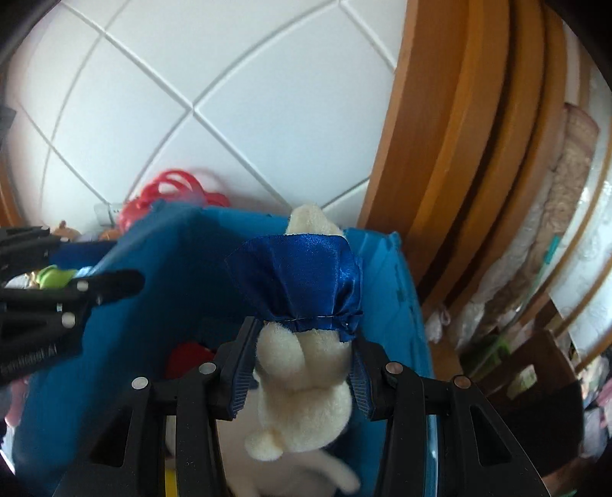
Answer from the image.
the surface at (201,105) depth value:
42 centimetres
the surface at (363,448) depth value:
20 centimetres
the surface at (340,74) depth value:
38 centimetres
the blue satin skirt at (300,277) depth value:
10 centimetres
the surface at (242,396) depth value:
8 centimetres
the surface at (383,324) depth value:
28 centimetres
